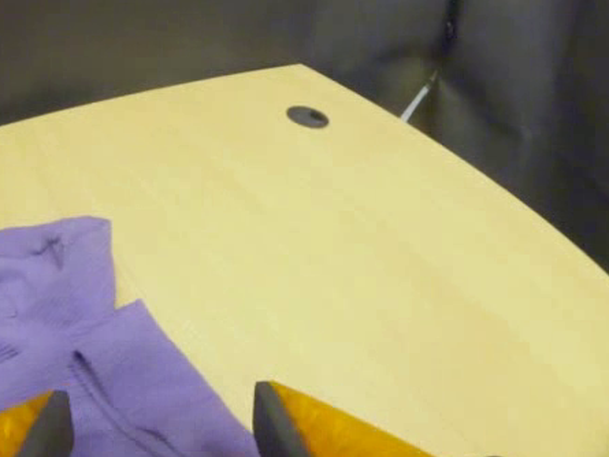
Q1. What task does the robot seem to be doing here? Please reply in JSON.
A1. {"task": "handling or folding a piece of cloth"}

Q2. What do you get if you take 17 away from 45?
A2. 28

Q3. i need the depth for the table at x=378, y=281
(in metres) Tell me briefly.
A3. I'd estimate 0.377m.

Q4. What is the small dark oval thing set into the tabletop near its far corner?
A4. It looks like a cable grommet, a covered hole for passing wires through the tabletop.

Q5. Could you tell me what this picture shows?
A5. A rumpled purple cloth lies on a pale wooden tabletop, with orange and dark gripper fingers at the bottom edge and dark material hanging behind.

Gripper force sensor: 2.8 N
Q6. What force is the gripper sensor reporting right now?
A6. 2.8 N

